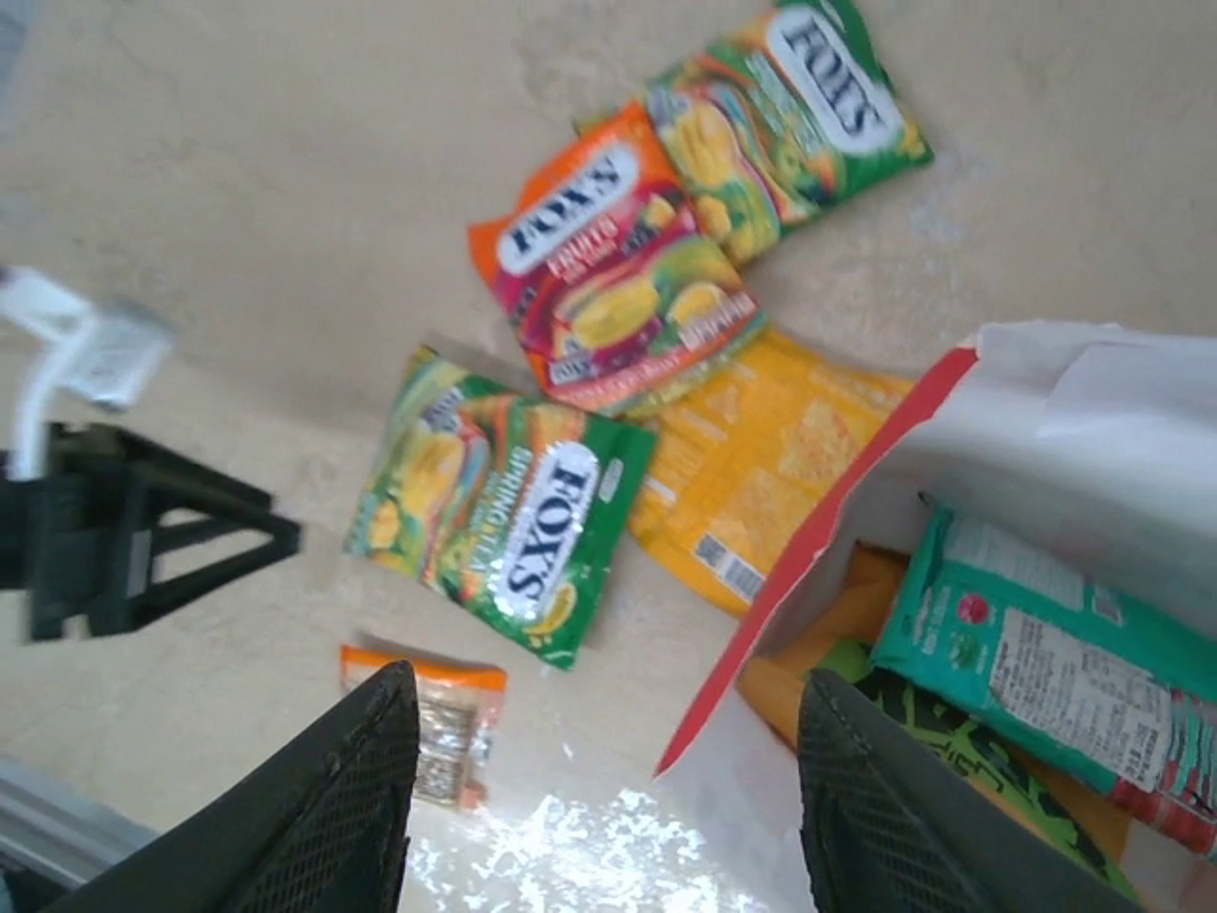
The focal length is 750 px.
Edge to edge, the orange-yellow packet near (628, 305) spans 4.7 inches.
